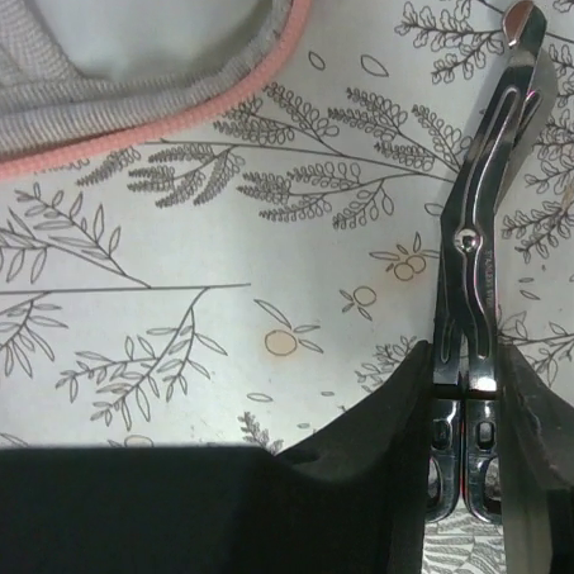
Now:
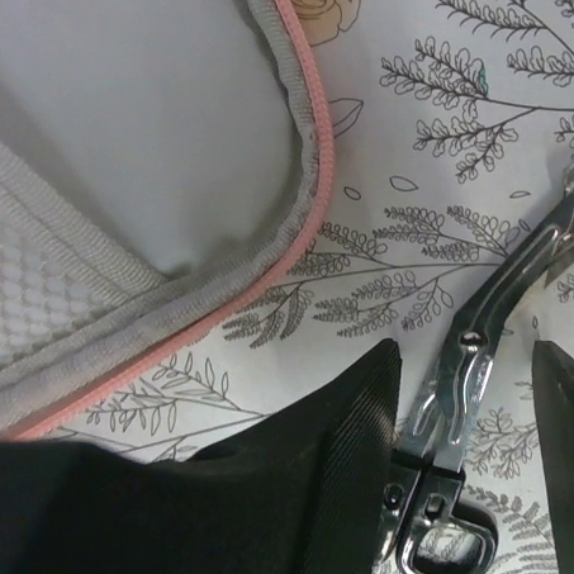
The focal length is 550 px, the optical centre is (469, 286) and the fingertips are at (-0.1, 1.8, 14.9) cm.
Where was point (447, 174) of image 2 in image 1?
[423, 69]
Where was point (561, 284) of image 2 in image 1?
[508, 219]
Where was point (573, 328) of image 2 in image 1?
[507, 269]
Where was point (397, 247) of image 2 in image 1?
[349, 134]
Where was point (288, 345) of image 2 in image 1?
[200, 213]
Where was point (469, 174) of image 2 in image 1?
[445, 76]
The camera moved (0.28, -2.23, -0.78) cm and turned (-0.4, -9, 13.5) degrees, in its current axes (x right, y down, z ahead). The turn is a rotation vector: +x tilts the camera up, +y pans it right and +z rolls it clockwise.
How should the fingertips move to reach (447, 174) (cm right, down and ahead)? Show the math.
In image 1: (423, 69)
Lens distortion: small
Without the rotation = (423, 69) rotated by (0.4, 9, -13.5) degrees = (459, 73)
Shift in y = 73 − 174 = -101 px
Pixels from centre = 73 − 286 = -213 px
Depth = (focal length × move down − pixels from centre × move ahead) ÷ shift = (550 × (-2.23) − (-213) × (-0.78)) ÷ (-101) = (-1226.5 − 166.14) ÷ (-101) = -1392.64 ÷ (-101) = 13.8 cm
Right of the camera = (x − centre x) × depth ÷ focal length = (447 − 469) × 13.8 ÷ 550 = -0.6 cm
Down from the camera = (y − centre y) × depth ÷ focal length = (174 − 286) × 13.8 ÷ 550 = -2.8 cm
From the fingertips = (right, down, depth) − fingertips = (-0.6, -2.8, 13.8) − (-0.1, 1.8, 14.9) = (-0.5, -4.6, -1.1) cm
Between the fingers? no
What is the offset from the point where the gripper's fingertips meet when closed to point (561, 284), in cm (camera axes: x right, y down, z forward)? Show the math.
In image 1: (508, 219)
Lens distortion: small
Without the rotation = (508, 219) rotated by (0.4, 9, -13.5) degrees = (578, 196)
Shift in y = 196 − 284 = -88 px
Pixels from centre = 196 − 286 = -90 px
Depth = (focal length × move down − pixels from centre × move ahead) ÷ shift = (550 × (-2.23) − (-90) × (-0.78)) ÷ (-88) = (-1226.5 − 70.2) ÷ (-88) = -1296.7 ÷ (-88) = 14.7 cm
Right of the camera = (x − centre x) × depth ÷ focal length = (561 − 469) × 14.7 ÷ 550 = 2.5 cm
Down from the camera = (y − centre y) × depth ÷ focal length = (284 − 286) × 14.7 ÷ 550 = -0.1 cm
From the fingertips = (right, down, depth) − fingertips = (2.5, -0.1, 14.7) − (-0.1, 1.8, 14.9) = (2.6, -1.9, -0.2) cm
Between the fingers? maybe
